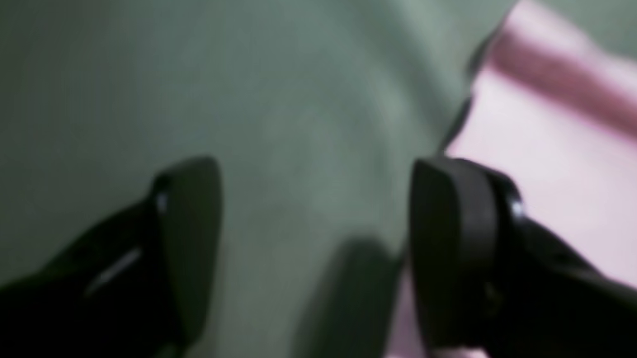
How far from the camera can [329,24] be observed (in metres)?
0.17

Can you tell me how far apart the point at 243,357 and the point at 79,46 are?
0.369 feet

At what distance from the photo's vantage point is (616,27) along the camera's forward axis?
0.599ft

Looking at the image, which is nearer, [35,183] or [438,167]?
[438,167]

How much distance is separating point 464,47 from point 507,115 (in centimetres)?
3.1

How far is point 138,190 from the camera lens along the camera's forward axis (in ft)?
0.43

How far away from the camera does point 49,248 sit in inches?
4.73

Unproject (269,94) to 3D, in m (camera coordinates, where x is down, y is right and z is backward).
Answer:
(-0.027, -0.016, -0.150)

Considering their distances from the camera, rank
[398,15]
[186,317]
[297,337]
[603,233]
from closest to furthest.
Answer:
[186,317], [297,337], [603,233], [398,15]

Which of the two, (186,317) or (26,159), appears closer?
(186,317)

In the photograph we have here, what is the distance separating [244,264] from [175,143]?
1.73 inches

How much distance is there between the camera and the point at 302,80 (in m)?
0.15

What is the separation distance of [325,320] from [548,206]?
8.1cm

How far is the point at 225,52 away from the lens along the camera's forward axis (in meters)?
0.15

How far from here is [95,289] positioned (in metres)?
0.07

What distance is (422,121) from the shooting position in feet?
0.50

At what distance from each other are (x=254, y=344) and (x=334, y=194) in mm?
49

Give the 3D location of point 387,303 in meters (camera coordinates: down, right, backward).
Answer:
(0.035, 0.019, -0.124)

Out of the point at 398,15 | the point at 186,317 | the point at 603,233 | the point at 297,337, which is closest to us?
the point at 186,317

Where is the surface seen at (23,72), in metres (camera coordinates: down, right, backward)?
(-0.033, -0.092, -0.143)

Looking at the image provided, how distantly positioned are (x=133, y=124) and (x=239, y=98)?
0.03 meters

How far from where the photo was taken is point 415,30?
6.64 inches

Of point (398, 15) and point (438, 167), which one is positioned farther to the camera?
point (398, 15)
